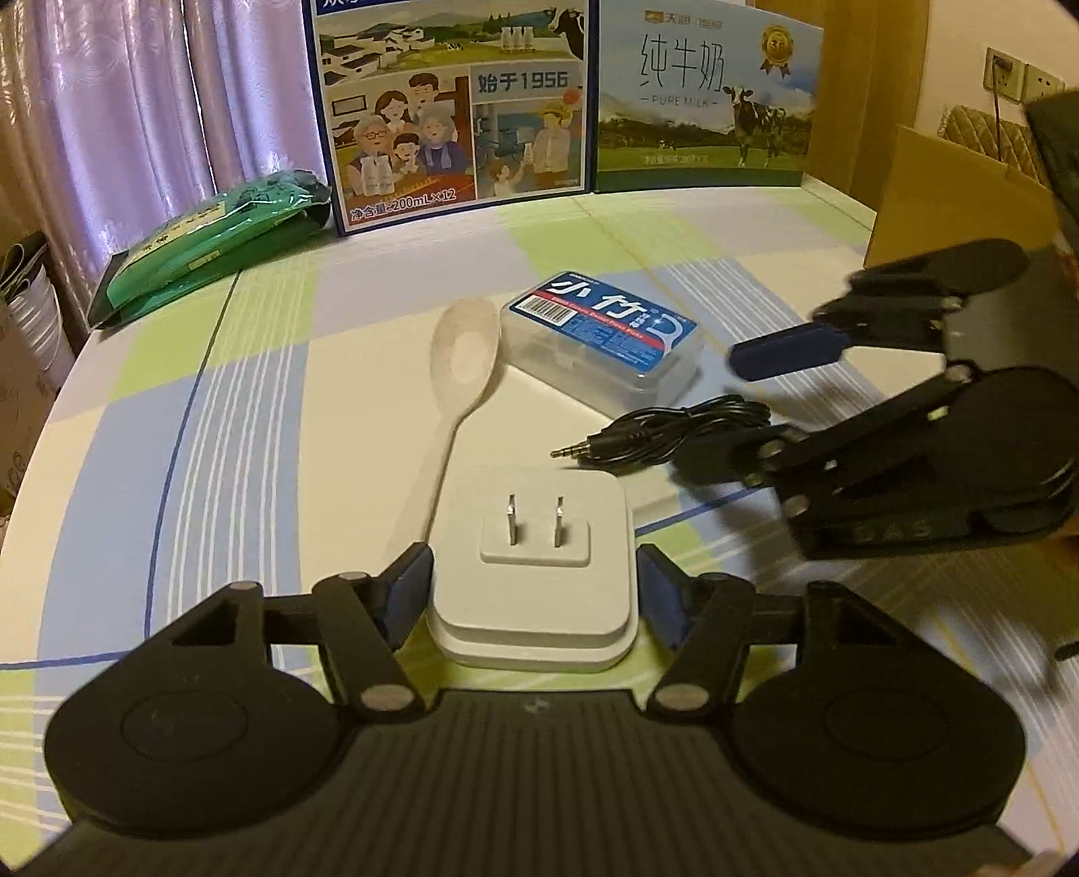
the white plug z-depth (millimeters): 132
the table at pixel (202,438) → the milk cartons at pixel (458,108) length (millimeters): 298
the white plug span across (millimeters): 56
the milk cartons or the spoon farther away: milk cartons
